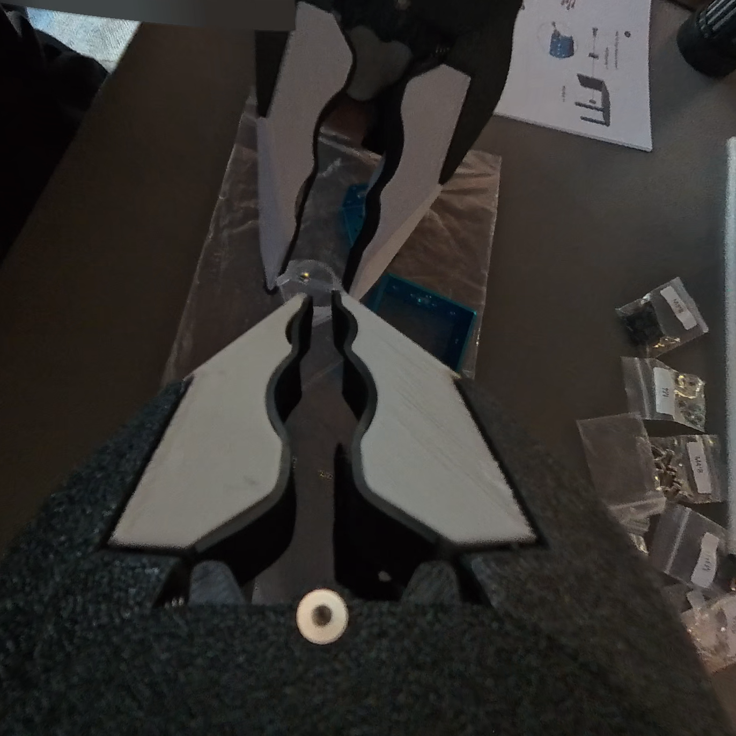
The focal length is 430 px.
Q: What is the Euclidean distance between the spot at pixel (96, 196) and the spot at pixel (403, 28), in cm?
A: Roughly 18.8 centimeters
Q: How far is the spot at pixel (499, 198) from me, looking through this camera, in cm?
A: Roughly 29.6 centimeters
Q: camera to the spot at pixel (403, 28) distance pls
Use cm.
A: Roughly 15.7 centimeters
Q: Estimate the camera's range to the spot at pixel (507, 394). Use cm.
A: Roughly 27.4 centimeters
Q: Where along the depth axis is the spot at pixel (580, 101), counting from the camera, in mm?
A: Roughly 325 millimeters
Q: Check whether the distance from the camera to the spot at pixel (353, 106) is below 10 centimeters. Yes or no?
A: No
